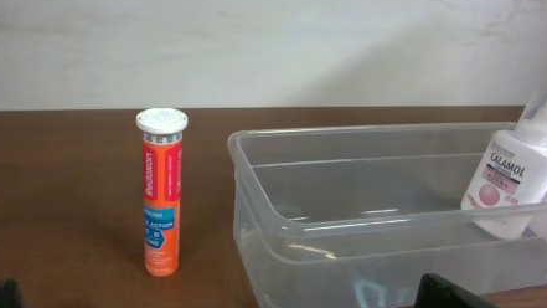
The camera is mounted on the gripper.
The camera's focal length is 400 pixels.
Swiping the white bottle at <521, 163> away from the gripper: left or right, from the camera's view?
right

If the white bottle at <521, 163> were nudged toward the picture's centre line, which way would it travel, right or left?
left

